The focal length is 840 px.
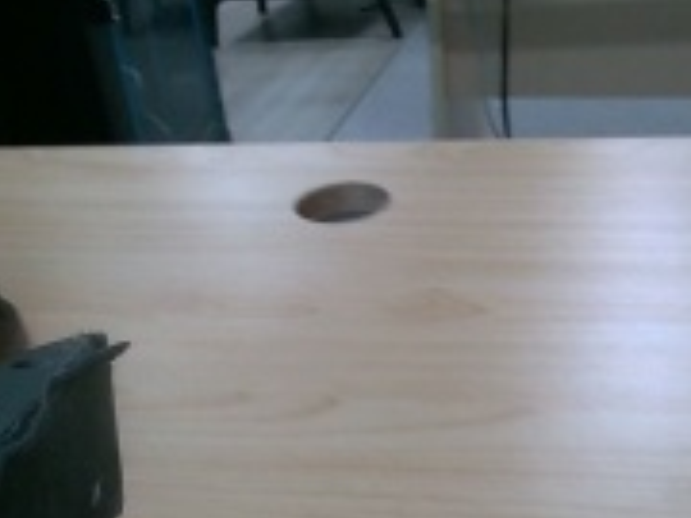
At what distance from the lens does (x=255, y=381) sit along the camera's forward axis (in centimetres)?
30.4

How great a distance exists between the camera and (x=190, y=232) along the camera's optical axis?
0.423 meters

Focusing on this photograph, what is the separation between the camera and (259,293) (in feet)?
1.184

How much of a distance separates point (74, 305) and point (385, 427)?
16.7 cm

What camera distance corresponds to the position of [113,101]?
64.81 inches

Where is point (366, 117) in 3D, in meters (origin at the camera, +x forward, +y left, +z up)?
(2.555, -0.067, 0.421)

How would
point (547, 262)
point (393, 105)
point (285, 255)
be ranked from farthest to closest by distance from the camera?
point (393, 105) → point (285, 255) → point (547, 262)

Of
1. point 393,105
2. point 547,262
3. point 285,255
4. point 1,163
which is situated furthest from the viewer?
point 393,105

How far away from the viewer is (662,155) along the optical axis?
0.445 meters

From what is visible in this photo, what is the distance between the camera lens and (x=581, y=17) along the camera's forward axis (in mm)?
1456

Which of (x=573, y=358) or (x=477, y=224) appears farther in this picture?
(x=477, y=224)

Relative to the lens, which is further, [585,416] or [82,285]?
[82,285]

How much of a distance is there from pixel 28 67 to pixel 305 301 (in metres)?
1.317

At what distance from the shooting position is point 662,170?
0.428m

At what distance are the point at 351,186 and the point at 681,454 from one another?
250 mm

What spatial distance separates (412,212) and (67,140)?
1.315 metres

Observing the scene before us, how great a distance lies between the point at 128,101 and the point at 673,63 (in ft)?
3.397

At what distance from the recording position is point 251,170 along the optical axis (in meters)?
0.487

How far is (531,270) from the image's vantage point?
13.94 inches

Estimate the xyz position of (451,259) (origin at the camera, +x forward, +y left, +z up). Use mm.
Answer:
(371, -47, -1)

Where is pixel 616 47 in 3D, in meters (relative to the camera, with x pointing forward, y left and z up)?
(1.462, -0.470, 0.363)

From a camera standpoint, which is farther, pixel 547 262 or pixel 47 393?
pixel 547 262

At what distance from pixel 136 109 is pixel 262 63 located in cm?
153.8
